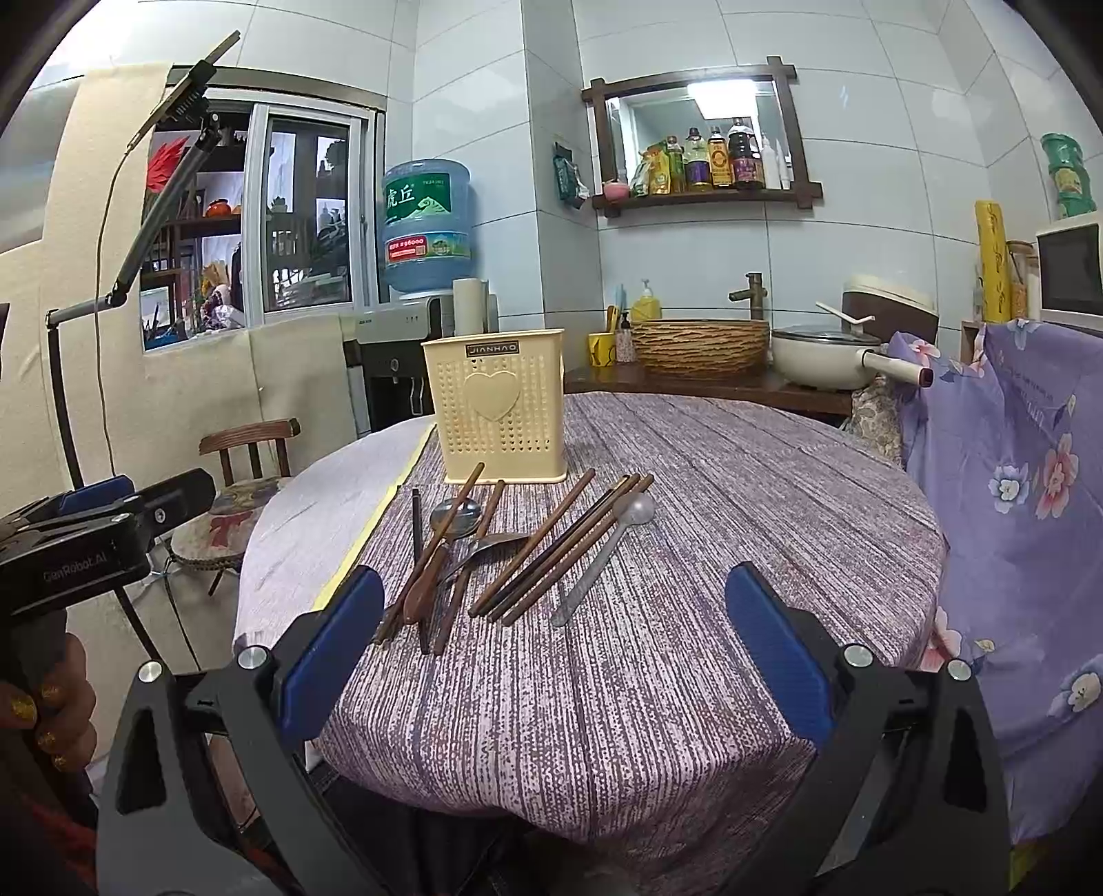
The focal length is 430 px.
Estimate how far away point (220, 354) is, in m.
0.79
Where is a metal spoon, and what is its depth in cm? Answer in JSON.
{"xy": [633, 508], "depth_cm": 35.7}
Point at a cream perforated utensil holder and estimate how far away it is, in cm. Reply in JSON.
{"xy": [496, 387], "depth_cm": 41.0}
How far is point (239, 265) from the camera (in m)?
0.87
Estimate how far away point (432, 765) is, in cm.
14.0
